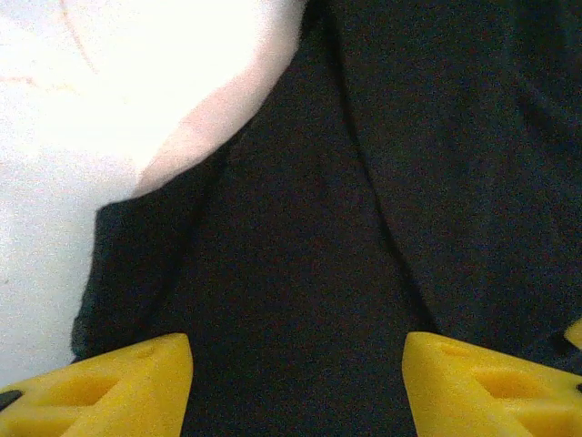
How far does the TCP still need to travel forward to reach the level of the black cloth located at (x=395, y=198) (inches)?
2.9 inches
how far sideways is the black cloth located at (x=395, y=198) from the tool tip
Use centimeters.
right by 4.2 centimeters
